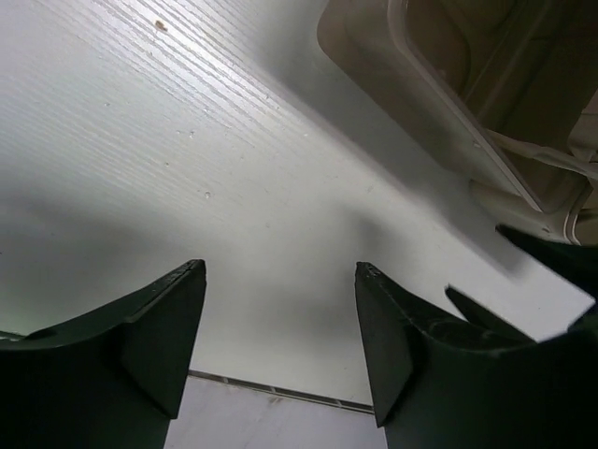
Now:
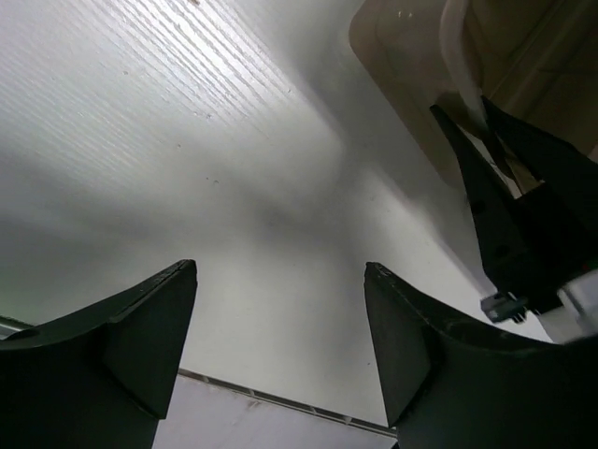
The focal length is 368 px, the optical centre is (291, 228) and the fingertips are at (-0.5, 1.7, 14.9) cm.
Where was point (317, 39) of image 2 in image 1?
[287, 44]
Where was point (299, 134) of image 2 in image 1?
[284, 137]
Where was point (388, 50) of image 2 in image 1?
[360, 45]
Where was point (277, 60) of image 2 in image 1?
[250, 69]
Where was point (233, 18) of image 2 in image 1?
[201, 37]
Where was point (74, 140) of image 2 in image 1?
[68, 171]
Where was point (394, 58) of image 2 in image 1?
[368, 53]
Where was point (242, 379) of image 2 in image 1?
[259, 377]
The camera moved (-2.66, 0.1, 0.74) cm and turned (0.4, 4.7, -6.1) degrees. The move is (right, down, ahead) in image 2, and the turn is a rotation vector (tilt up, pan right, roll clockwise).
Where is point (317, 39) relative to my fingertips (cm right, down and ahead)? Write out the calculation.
Same point in image 1: (287, 44)
Lens distortion: small
Corrected for the turn = (287, 44) rotated by (-0.4, -4.7, 6.1) degrees = (276, 46)
Disparity in x = 276 − 317 = -41 px
Pixels from centre = 276 − 291 = -15 px
Depth = (focal length × move right − pixels from centre × move ahead) ÷ disparity = (368 × (-2.66) − (-15) × 0.74) ÷ (-41) = (-978.88 − (-11.1)) ÷ (-41) = -967.78 ÷ (-41) = 23.6 cm
Right of the camera = (x − centre x) × depth ÷ focal length = (317 − 291) × 23.6 ÷ 368 = 1.7 cm
Down from the camera = (y − centre y) × depth ÷ focal length = (39 − 228) × 23.6 ÷ 368 = -12.1 cm
Offset = (right, down, depth) − fingertips = (1.7, -12.1, 23.6) − (-0.5, 1.7, 14.9) = (2.2, -13.8, 8.7) cm
Would the fingertips close on that exact spot? no
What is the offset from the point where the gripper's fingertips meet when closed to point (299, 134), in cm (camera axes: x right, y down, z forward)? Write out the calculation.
Same point in image 1: (284, 137)
Lens distortion: small
Corrected for the turn = (284, 137) rotated by (-0.4, -4.7, 6.1) degrees = (263, 138)
Disparity in x = 263 − 299 = -36 px
Pixels from centre = 263 − 291 = -28 px
Depth = (focal length × move right − pixels from centre × move ahead) ÷ disparity = (368 × (-2.66) − (-28) × 0.74) ÷ (-36) = (-978.88 − (-20.72)) ÷ (-36) = -958.16 ÷ (-36) = 26.6 cm
Right of the camera = (x − centre x) × depth ÷ focal length = (299 − 291) × 26.6 ÷ 368 = 0.6 cm
Down from the camera = (y − centre y) × depth ÷ focal length = (134 − 228) × 26.6 ÷ 368 = -6.8 cm
Offset = (right, down, depth) − fingertips = (0.6, -6.8, 26.6) − (-0.5, 1.7, 14.9) = (1.1, -8.5, 11.7) cm
Would the fingertips close on that exact spot? no
